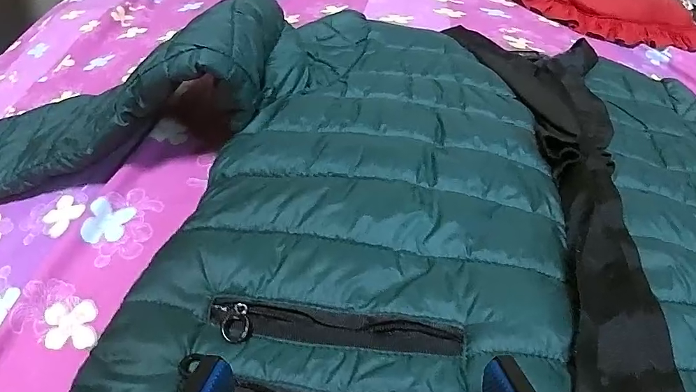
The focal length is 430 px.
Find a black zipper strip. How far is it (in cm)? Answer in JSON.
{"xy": [243, 318], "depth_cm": 18.4}
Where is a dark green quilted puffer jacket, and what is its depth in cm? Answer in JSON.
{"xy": [383, 192], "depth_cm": 23.2}
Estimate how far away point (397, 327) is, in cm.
17.9
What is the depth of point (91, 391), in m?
0.150
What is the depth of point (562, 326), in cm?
17.1
